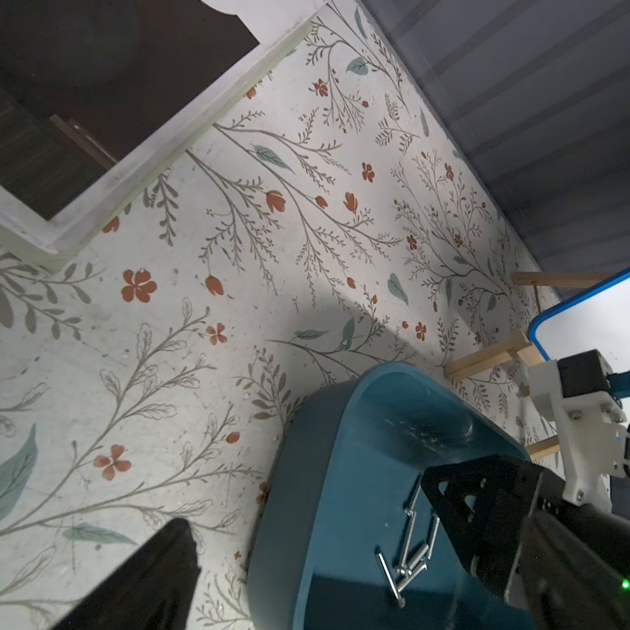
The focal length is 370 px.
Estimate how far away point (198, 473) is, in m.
0.188
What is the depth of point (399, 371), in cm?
21.1
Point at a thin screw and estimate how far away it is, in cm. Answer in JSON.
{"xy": [394, 589], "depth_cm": 25.9}
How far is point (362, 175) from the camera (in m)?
0.310
